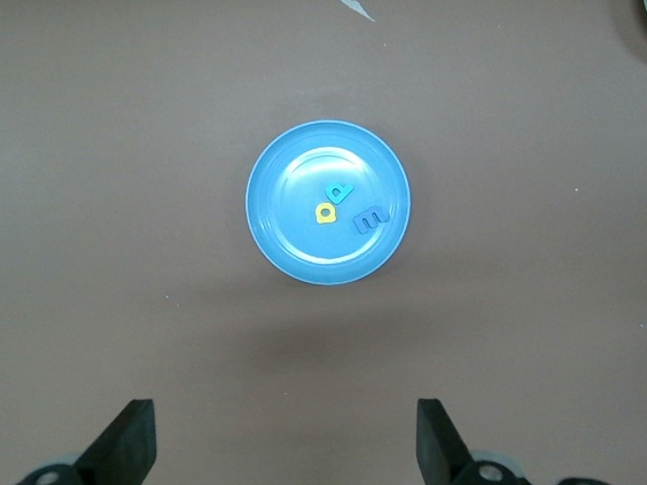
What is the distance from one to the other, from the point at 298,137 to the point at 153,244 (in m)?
0.230

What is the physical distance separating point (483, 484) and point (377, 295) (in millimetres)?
473

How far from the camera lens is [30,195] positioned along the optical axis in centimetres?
55.5

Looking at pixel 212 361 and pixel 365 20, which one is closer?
pixel 365 20

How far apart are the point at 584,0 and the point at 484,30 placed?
0.397 ft

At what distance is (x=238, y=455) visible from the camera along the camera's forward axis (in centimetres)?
60.2

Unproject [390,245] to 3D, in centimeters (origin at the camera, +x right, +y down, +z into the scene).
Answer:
(8.2, 0.4, 54.6)

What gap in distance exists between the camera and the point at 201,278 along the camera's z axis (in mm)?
569

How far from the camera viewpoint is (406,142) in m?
0.547

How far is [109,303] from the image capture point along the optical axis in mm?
573

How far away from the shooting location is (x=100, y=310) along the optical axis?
0.575 metres

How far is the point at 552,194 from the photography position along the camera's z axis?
55.7 centimetres

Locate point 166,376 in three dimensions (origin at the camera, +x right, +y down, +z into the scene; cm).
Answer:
(-20.9, 17.9, 58.7)

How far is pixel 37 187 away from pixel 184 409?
0.346 metres

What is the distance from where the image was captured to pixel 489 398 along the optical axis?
59.1 cm

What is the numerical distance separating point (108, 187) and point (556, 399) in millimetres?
646

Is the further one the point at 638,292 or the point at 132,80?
the point at 638,292

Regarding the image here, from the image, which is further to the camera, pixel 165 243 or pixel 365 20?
pixel 165 243

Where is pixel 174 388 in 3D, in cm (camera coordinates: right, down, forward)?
(-19.9, 19.5, 58.9)

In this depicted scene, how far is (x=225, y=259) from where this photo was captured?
1.857 feet

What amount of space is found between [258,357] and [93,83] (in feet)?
1.318
